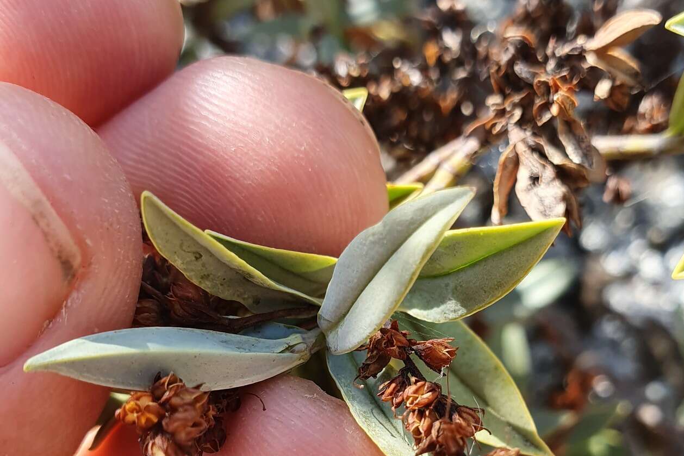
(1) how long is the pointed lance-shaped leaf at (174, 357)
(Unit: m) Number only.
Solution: 0.020
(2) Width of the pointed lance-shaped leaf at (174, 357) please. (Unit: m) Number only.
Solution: 0.004
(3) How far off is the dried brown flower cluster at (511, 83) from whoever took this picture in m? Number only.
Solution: 0.101
